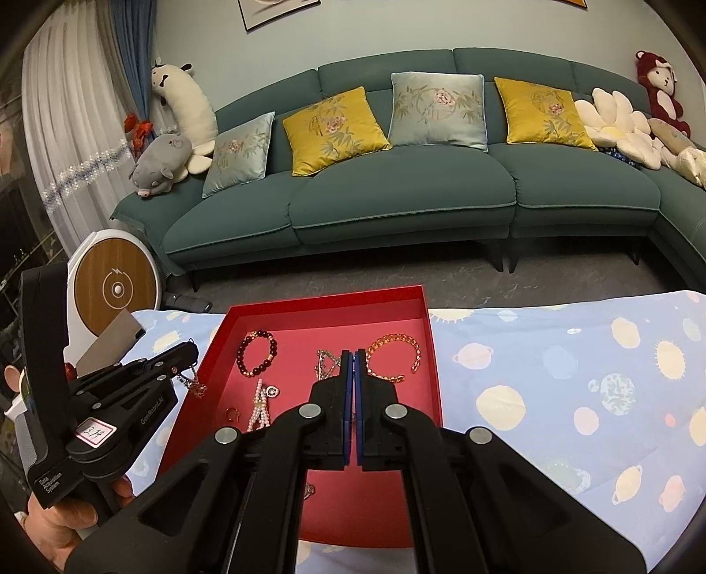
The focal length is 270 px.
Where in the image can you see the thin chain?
[197, 387]

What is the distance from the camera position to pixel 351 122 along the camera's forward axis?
0.99 metres

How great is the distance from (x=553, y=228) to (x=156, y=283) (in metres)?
1.62

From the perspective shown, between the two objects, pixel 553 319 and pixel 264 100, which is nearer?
pixel 553 319

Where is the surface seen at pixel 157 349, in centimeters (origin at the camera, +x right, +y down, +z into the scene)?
(-33.0, 10.6, 36.3)

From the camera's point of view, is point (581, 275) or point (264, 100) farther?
point (264, 100)

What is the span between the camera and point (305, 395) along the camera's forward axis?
10.14 inches

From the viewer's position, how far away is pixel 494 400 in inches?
8.05

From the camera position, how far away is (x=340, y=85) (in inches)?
42.98

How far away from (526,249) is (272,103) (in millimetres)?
1439

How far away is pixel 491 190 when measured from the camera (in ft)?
2.17

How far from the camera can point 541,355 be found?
22.1 cm

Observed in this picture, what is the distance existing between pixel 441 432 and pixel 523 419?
177 mm

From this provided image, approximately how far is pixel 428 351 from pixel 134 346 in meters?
0.51

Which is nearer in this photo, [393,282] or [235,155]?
[393,282]

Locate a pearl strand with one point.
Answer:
[260, 405]

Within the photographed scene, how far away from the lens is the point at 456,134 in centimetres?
88.4

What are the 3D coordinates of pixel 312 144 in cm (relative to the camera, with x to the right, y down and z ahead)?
(-16.9, -59.1, 101.5)

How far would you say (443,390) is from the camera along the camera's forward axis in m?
0.23
